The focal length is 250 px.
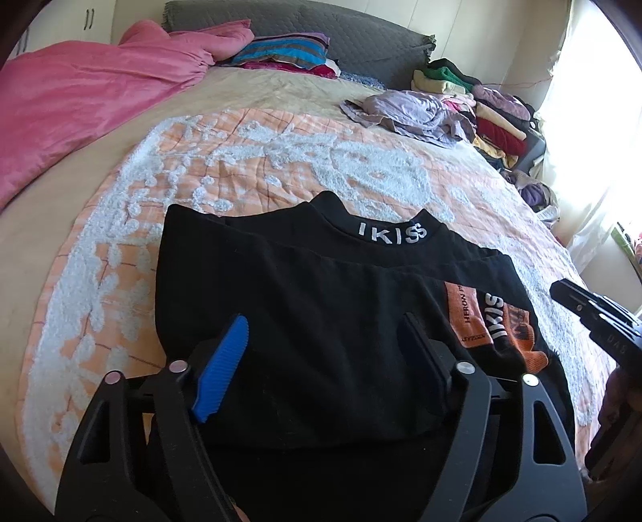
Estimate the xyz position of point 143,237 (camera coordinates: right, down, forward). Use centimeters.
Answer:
(-16.1, -1.7, 18.3)

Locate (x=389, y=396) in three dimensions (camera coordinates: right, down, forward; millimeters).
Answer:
(41, 84, 127)

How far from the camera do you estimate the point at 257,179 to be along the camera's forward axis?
0.28 metres

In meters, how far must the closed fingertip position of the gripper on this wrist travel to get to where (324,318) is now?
0.02

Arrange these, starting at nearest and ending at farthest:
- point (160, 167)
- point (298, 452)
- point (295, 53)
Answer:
point (298, 452) → point (160, 167) → point (295, 53)

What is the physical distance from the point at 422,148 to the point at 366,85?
113.0cm

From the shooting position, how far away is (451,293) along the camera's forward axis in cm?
20.1

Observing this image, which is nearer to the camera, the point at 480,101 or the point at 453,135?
the point at 453,135

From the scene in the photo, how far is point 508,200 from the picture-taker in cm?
51.2

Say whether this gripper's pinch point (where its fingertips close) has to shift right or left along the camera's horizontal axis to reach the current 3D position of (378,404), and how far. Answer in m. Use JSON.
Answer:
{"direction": "right", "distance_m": 0.034}

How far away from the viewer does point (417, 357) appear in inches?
3.29

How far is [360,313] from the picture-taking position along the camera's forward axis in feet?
0.55

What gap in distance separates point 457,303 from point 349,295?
0.10 metres

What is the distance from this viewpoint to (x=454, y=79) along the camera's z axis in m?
1.19

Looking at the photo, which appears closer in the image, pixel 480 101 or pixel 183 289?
pixel 183 289

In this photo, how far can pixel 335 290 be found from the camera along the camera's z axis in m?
0.17

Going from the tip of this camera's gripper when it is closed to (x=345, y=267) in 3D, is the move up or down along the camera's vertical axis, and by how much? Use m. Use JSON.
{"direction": "up", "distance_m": 0.026}

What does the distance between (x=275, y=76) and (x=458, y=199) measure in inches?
41.91

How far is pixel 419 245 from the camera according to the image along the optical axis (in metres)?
0.25

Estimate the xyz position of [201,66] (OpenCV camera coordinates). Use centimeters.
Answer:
(-51.6, -82.2, 73.8)

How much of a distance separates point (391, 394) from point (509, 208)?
586 millimetres

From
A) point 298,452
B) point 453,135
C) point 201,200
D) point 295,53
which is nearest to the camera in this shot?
point 298,452

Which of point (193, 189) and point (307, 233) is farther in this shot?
point (193, 189)

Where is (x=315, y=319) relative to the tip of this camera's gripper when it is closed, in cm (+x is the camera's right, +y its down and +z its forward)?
(-0.3, 0.4, 2.1)

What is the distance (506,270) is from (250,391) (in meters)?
0.31

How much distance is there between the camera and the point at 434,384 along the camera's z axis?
0.218 ft

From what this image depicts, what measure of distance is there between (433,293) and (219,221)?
19.4 centimetres
